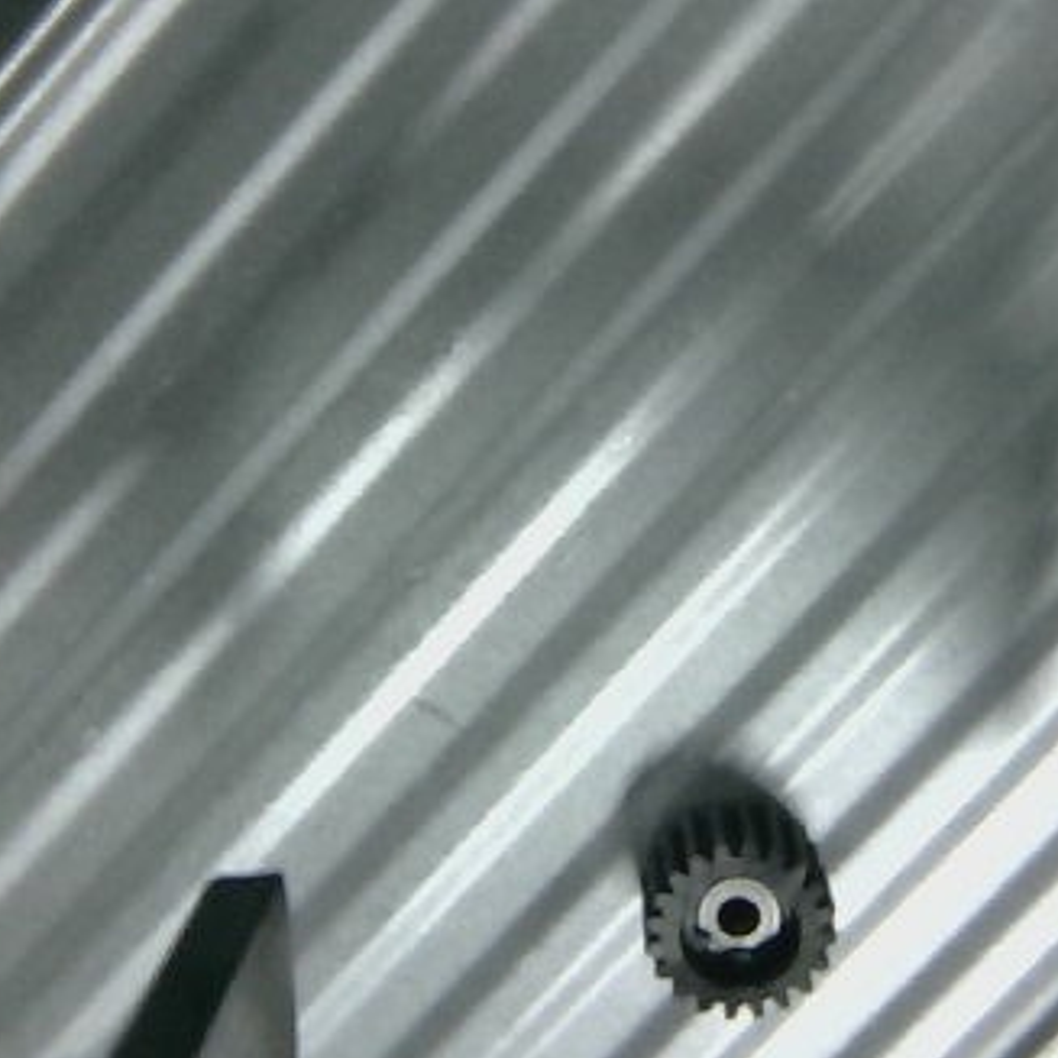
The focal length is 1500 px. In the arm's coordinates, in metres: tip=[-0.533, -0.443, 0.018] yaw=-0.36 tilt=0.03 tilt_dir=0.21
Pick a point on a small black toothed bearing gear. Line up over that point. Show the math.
Small black toothed bearing gear: pixel (739, 917)
Where the gripper would land: (737, 894)
Error right in the image ≈ 0.000 m
Error up in the image ≈ -0.004 m
Image right, in the arm's axes = (cos(yaw), sin(yaw)) = (cos(-0.36), sin(-0.36)) = (0.936, -0.352)
Image up, in the arm's axes = (-sin(yaw), cos(yaw)) = (0.352, 0.936)
Move = error right × image right + error up × image up = 0.000 × (0.936, -0.352) + (-0.004) × (0.352, 0.936) = (-0.001, -0.004) m
Goal = tip + move = (-0.533, -0.443) + (-0.001, -0.004) = (-0.534, -0.447) m
Distance to move = √((-0.001)² + (-0.004)²) = 0.004 m
Lined up already (within 0.02 m)? 0.004 < 0.02, so yes
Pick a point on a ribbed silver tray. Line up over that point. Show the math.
Ribbed silver tray: pixel (551, 189)
Where the gripper would land: (737, 894)
Error right in the image ≈ -0.018 m
Error up in the image ≈ 0.077 m
Image right, in the arm's axes = (cos(yaw), sin(yaw)) = (cos(-0.36), sin(-0.36)) = (0.936, -0.352)
Image up, in the arm's axes = (-sin(yaw), cos(yaw)) = (0.352, 0.936)
Move = error right × image right + error up × image up = -0.018 × (0.936, -0.352) + 0.077 × (0.352, 0.936) = (0.010, 0.078) m
Goal = tip + move = (-0.533, -0.443) + (0.010, 0.078) = (-0.523, -0.365) m
Distance to move = √(0.010² + 0.078²) = 0.079 m
Lined up already (within 0.02 m)? 0.079 ≥ 0.02, so no
